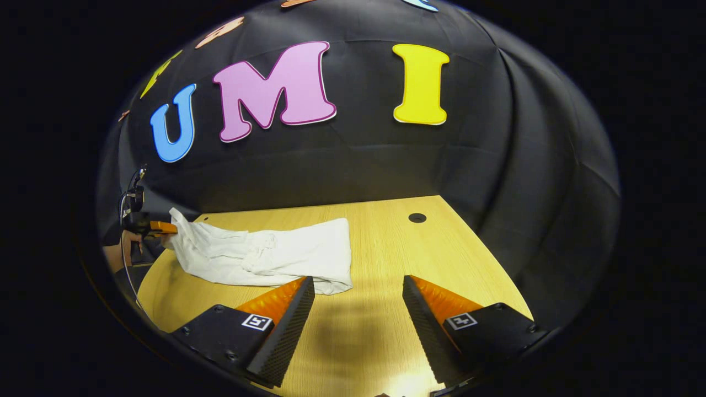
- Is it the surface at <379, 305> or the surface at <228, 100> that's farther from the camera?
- The surface at <228, 100>
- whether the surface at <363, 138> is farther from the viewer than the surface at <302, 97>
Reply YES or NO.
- YES
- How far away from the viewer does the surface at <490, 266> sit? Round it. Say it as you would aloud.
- Thirty centimetres
